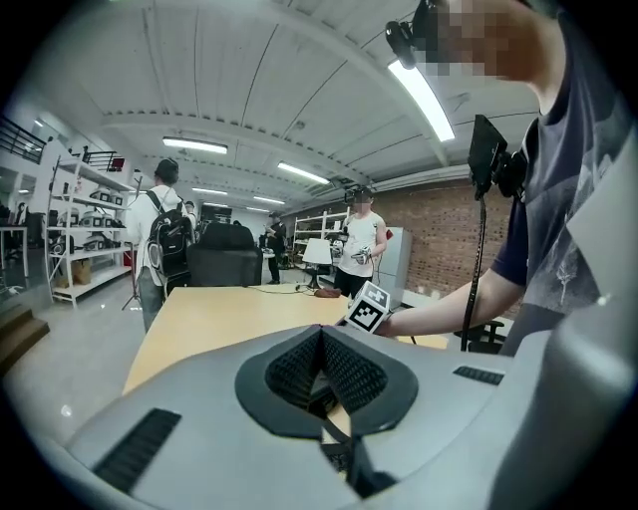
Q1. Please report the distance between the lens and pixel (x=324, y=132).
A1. 213 cm

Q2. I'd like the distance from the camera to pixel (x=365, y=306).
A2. 28 cm

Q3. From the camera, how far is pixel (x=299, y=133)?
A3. 219 cm

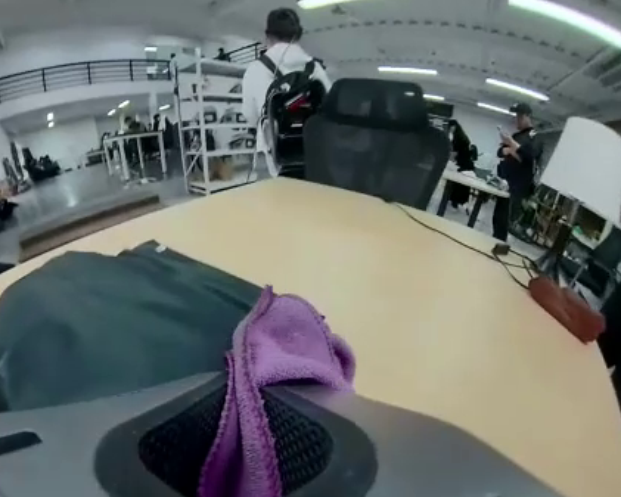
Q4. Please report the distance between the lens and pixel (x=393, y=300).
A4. 30 cm

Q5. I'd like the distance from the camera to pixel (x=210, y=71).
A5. 245 cm

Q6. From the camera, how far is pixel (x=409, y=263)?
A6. 39 cm

